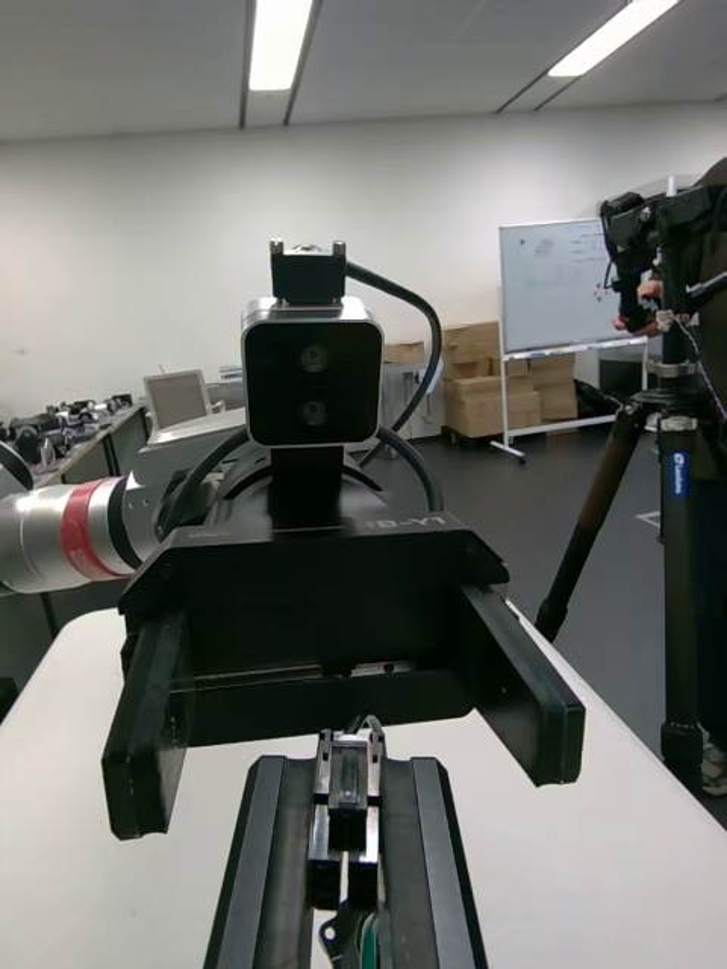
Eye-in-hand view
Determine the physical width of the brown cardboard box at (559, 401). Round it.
~31 cm.

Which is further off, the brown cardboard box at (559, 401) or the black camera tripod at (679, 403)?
The brown cardboard box.

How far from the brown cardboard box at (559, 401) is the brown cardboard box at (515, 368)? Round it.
~49 cm.

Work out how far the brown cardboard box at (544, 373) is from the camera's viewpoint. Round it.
~486 cm.

